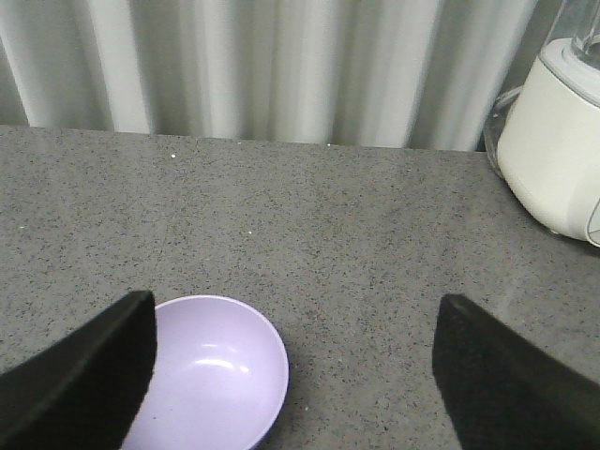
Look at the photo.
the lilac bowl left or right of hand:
left
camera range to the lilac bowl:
14.5 in
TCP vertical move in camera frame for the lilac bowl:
down
